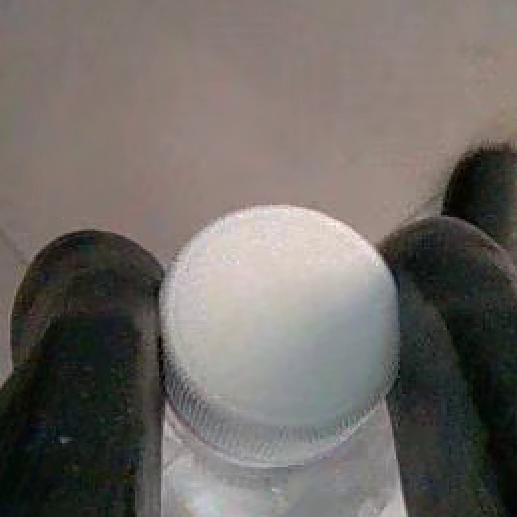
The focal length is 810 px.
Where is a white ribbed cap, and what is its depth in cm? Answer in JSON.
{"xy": [280, 308], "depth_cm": 9.0}
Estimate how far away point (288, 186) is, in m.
0.607
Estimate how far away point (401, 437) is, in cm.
9.2
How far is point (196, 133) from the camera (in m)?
0.615
